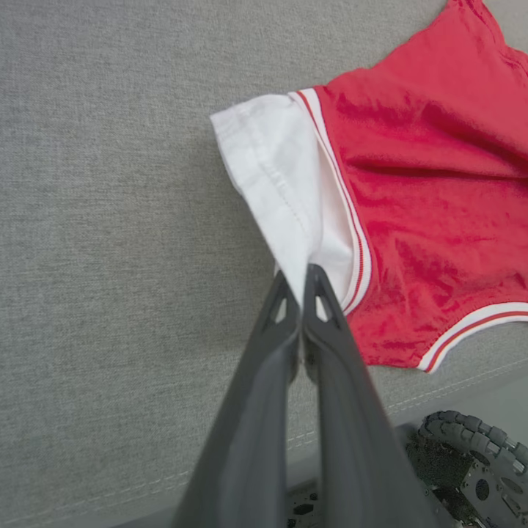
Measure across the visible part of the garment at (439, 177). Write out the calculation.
Actual size ≈ 21.8 cm
Endpoints: (382, 60), (509, 321)
Apparent size = √((509 - 382)² + (321 - 60)²) = 290 px
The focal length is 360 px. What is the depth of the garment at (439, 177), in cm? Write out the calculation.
Distance from the camera = focal length × actual size / apparent size = 360 × 21.8 / 290 = 27.1 cm
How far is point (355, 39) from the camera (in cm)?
26.6
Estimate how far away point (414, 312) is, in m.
0.227
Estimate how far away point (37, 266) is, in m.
0.156
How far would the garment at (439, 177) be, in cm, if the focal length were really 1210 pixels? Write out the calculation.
Distance from the camera = focal length × actual size / apparent size = 1210 × 21.8 / 290 = 91.0 cm
